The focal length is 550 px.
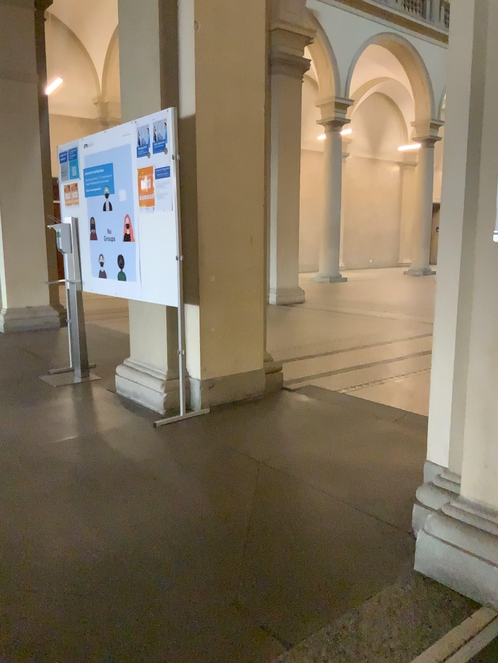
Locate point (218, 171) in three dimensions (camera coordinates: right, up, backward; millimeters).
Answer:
(-198, 1010, -3641)

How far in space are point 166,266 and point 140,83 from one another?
1.26 meters

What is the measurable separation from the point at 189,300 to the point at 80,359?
142cm

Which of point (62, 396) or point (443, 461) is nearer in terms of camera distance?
point (443, 461)

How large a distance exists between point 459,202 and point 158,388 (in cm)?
238

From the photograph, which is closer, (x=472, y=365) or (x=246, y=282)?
(x=472, y=365)

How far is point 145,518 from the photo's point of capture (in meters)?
2.31

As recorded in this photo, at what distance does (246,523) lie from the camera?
2.28 meters

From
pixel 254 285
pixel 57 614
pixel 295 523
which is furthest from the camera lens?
pixel 254 285

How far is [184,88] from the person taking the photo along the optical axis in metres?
3.56

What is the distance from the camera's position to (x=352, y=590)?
183 cm

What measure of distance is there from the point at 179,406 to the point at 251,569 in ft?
5.84

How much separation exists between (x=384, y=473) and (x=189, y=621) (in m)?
1.37

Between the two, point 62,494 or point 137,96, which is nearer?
point 62,494

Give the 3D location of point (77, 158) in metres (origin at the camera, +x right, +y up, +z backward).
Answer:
(-1.34, 1.31, -4.36)

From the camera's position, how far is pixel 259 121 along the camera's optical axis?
377 centimetres

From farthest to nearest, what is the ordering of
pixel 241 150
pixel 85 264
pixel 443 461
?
1. pixel 85 264
2. pixel 241 150
3. pixel 443 461

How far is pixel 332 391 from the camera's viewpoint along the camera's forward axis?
4.18 metres

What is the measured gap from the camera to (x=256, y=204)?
12.7 ft

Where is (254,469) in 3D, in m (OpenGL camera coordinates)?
(0.03, -0.74, -2.81)

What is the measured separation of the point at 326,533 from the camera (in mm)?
2191

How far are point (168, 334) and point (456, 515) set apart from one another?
2256 millimetres

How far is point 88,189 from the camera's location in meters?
4.24
